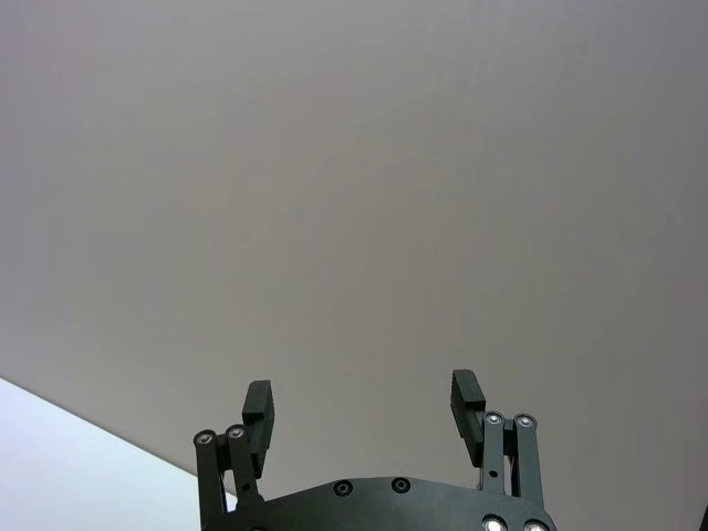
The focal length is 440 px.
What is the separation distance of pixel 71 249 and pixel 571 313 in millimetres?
444

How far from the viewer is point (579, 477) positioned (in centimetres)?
26.7

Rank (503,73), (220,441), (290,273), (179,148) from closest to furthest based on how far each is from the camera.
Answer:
1. (220,441)
2. (503,73)
3. (290,273)
4. (179,148)

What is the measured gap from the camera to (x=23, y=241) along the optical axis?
44.8 centimetres

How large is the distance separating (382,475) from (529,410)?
11.5 cm

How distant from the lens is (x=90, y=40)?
0.41 m

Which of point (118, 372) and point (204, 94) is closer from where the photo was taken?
point (204, 94)

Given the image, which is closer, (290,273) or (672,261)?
(672,261)

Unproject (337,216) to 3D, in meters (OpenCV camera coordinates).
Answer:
(-0.010, -0.037, 0.325)

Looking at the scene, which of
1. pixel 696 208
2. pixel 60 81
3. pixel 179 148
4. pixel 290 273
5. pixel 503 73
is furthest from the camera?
pixel 60 81

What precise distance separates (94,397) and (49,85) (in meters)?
0.31

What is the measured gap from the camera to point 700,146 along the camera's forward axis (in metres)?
0.24

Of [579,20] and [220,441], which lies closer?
[220,441]

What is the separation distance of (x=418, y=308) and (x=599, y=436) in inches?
5.29

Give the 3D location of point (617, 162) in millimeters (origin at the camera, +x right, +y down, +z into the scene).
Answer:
(159, -62, 257)

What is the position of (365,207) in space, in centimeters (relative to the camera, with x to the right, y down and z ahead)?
(1.0, -4.3, 31.7)

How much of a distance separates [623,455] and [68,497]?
0.38m

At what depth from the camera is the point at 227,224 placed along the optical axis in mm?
361

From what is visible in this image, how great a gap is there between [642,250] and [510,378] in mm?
110

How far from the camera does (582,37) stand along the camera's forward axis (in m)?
0.26

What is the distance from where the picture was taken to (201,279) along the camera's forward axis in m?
0.37

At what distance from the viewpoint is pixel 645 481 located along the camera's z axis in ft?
0.83

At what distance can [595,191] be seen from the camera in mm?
262
